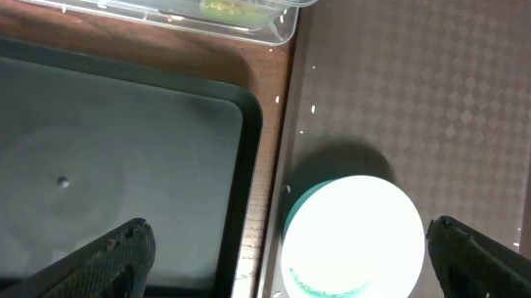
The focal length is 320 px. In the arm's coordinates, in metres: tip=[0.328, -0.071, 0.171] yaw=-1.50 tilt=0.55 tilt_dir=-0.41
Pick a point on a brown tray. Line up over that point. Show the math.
Brown tray: pixel (426, 81)
Going straight down, the gripper lands at: (229, 167)
Gap right in the image ≈ 0.191 m
Gap up in the image ≈ 0.081 m
Image right, in the arm's axes = (cos(yaw), sin(yaw)) = (cos(-1.50), sin(-1.50)) = (0.071, -0.997)
Image up, in the arm's axes = (-sin(yaw), cos(yaw)) = (0.997, 0.071)
Move = gap right · image right + gap up · image up = 0.191 · (0.071, -0.997) + 0.081 · (0.997, 0.071) = (0.094, -0.185) m
Target = tip + move = (0.328, -0.071) + (0.094, -0.185) = (0.422, -0.256) m
Length of the move = √(0.094² + (-0.185)²) = 0.208 m
Lined up before the move (within 0.02 m)? 0.208 ≥ 0.02, so no
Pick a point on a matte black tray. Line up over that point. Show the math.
Matte black tray: pixel (115, 142)
Going straight down, the gripper lands at: (229, 167)
Gap right in the image ≈ -0.087 m
Gap up in the image ≈ 0.021 m
Image right, in the arm's axes = (cos(yaw), sin(yaw)) = (cos(-1.50), sin(-1.50)) = (0.071, -0.997)
Image up, in the arm's axes = (-sin(yaw), cos(yaw)) = (0.997, 0.071)
Move = gap right · image right + gap up · image up = -0.087 · (0.071, -0.997) + 0.021 · (0.997, 0.071) = (0.015, 0.088) m
Target = tip + move = (0.328, -0.071) + (0.015, 0.088) = (0.343, 0.017) m
Length of the move = √(0.015² + 0.088²) = 0.089 m
Lined up before the move (within 0.02 m)? 0.089 ≥ 0.02, so no
